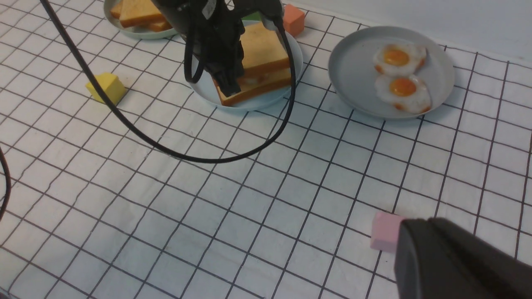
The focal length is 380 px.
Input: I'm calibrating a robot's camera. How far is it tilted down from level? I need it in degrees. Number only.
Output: 58
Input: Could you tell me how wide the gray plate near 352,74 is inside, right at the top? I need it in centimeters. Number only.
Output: 17.4
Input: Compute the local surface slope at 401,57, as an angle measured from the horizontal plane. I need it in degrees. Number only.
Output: 3
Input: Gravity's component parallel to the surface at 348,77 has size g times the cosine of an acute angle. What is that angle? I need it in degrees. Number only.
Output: 89
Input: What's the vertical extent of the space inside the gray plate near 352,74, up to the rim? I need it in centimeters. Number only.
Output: 1.3
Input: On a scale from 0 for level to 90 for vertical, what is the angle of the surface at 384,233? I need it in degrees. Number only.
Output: 4
